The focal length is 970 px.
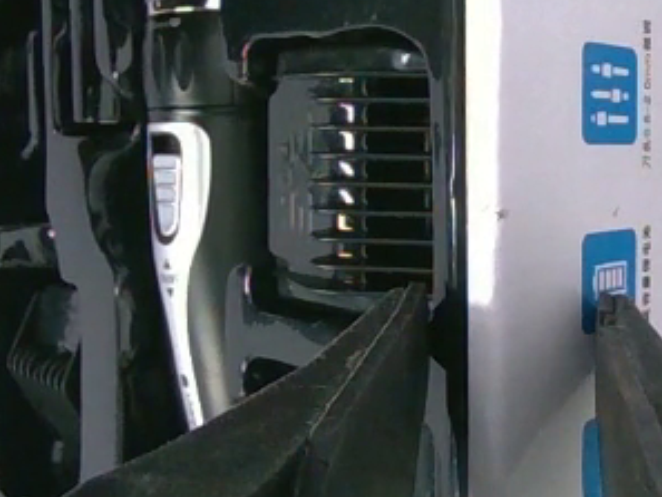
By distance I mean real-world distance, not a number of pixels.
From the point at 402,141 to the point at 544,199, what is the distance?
3.4cm

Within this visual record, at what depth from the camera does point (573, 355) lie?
0.14 m

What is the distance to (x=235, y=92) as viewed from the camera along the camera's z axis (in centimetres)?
19.9

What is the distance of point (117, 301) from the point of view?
0.23 metres

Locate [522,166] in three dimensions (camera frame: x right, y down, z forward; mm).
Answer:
(26, -11, 131)

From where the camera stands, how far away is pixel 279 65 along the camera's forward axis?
18.8 centimetres

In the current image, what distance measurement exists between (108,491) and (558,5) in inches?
3.52

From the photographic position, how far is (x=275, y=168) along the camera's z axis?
7.57 inches

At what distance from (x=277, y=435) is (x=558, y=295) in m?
0.06

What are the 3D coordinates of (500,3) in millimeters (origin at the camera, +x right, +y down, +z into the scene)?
(23, -33, 127)

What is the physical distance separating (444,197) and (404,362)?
28mm

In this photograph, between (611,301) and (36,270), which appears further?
(36,270)

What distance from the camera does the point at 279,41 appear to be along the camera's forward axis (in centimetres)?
18.2

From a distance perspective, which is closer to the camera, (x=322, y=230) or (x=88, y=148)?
(x=322, y=230)

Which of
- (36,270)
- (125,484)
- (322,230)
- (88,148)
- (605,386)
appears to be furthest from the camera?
(36,270)

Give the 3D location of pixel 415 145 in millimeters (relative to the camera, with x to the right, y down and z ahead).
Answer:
(14, -17, 160)

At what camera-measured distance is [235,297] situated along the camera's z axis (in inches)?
7.87

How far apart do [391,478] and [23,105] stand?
213 mm

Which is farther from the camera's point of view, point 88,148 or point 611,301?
point 88,148

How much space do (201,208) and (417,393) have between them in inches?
3.39

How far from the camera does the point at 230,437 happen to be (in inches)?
3.67

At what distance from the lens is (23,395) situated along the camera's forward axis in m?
0.28

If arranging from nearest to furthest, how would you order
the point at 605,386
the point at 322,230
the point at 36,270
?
the point at 605,386, the point at 322,230, the point at 36,270
